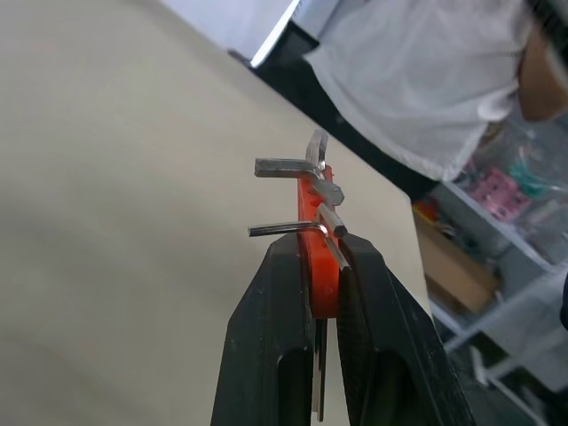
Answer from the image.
Pixel x=374, y=27 from pixel x=462, y=32, distance? Measure in inches. No need to be exact.
Answer: Approximately 6 inches.
Find the distance between pixel x=382, y=138 and the camera. Measure in inches. No need to be exact.
Answer: Its depth is about 26 inches.
Please determine how far apart pixel x=317, y=164 and pixel x=493, y=112 are. Measure in inches. No need to be exact.
Answer: My estimate is 26 inches.
So which is further, pixel x=302, y=234 or pixel x=462, y=32?
Answer: That would be pixel x=462, y=32.
Report the depth value at pixel x=374, y=27. Measure in inches. No need to be exact.
Answer: Depth: 26 inches.
Could you estimate how far pixel x=493, y=112 is from the camera? Measure in inches. No need to be exact.
Answer: It's roughly 24 inches from the lens.
